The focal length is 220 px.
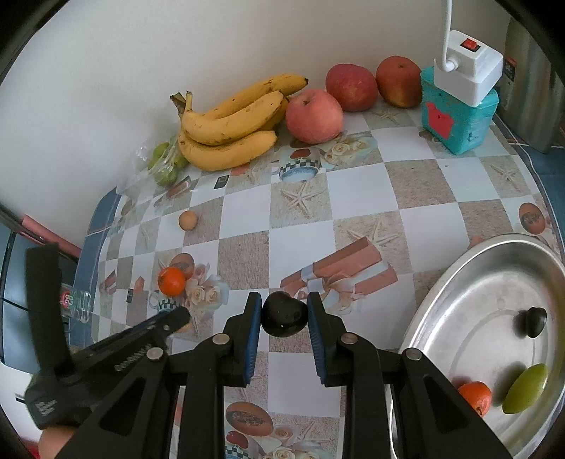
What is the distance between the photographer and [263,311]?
0.119 metres

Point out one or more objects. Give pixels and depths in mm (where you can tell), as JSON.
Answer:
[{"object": "green fruit", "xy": [525, 388]}, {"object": "steel tray", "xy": [459, 282], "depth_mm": 126}]

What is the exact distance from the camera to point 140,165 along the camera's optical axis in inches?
16.05

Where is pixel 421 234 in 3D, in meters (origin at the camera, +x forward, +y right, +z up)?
(0.167, 0.127, 0.008)

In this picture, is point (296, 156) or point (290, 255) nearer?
point (290, 255)

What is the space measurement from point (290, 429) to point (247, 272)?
166 millimetres

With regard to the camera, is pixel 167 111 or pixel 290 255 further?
pixel 167 111

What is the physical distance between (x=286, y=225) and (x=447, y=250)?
0.531 feet

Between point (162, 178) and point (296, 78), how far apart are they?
0.885 ft

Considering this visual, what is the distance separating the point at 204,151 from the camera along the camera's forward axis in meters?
0.287

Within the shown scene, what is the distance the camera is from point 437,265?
0.500 feet

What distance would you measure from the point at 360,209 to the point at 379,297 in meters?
0.086

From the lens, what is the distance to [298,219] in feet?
0.726

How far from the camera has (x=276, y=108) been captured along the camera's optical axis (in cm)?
23.7

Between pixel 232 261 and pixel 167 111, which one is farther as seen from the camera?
pixel 167 111

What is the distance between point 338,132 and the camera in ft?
0.778

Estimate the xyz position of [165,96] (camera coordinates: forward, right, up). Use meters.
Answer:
(0.307, -0.227, 0.287)

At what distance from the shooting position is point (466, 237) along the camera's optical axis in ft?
0.483
